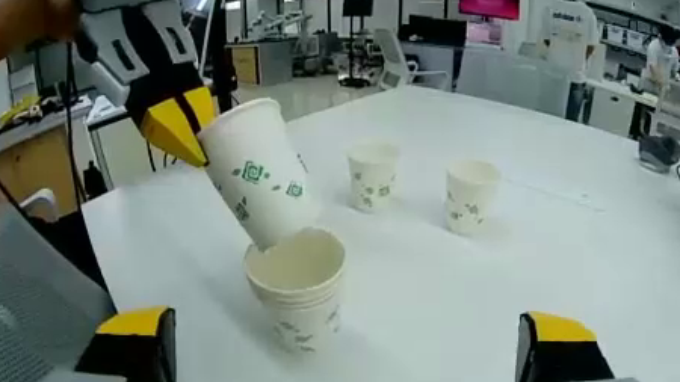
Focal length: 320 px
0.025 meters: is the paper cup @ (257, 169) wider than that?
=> Yes
